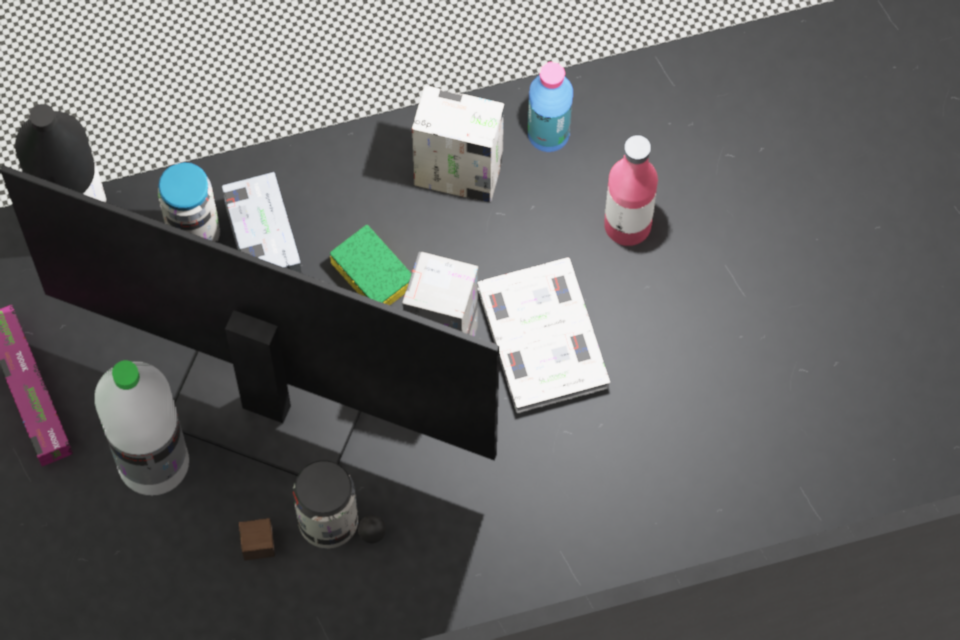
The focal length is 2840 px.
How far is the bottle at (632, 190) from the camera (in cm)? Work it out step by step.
Physical size ≈ 5.8 cm
Opposite edges: (608, 187), (655, 194)
Apparent size = √((655 - 608)² + (194 - 187)²) = 48 px
Depth = focal length · physical size / apparent size = 2840 · 5.8 / 48 = 343.2 cm
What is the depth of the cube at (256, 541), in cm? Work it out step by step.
Physical size ≈ 4.7 cm
Opposite edges: (254, 520), (259, 558)
Apparent size = √((259 - 254)² + (558 - 520)²) = 38 px
Depth = focal length · physical size / apparent size = 2840 · 4.7 / 38 = 351.3 cm
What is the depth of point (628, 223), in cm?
355.6
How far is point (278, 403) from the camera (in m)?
3.454
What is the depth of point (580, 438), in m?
3.525
